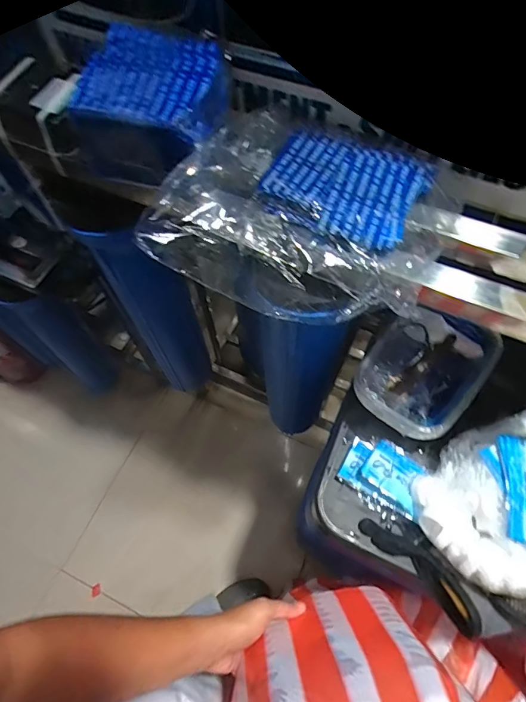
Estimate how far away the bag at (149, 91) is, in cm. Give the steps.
Opposite edges: (83, 68), (228, 104)
Real size ≈ 12.0 cm
Size in pixels = √((228 − 83)² + (104 − 68)²) = 149 px
Focal length ≈ 430 px
Distance from the camera = focal length × real size ÷ size in pixels = 430 × 12.0 ÷ 149 = 34.6 cm
